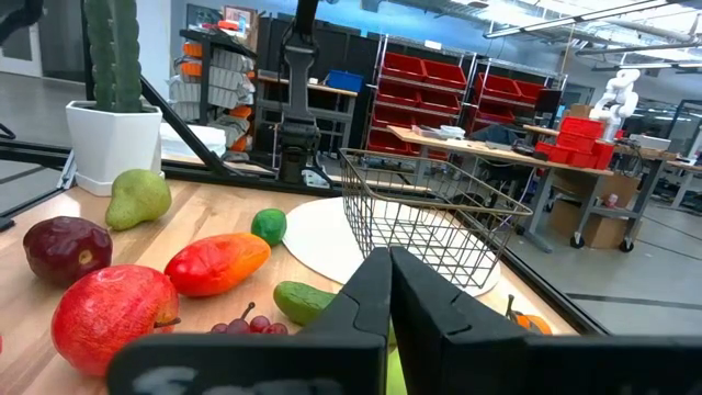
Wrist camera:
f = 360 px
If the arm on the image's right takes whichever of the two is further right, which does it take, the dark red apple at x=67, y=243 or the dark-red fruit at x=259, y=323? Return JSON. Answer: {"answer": "the dark-red fruit"}
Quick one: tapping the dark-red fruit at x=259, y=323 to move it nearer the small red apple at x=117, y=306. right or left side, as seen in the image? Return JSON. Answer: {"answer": "right"}
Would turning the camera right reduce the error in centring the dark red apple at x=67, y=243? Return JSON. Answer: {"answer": "no"}
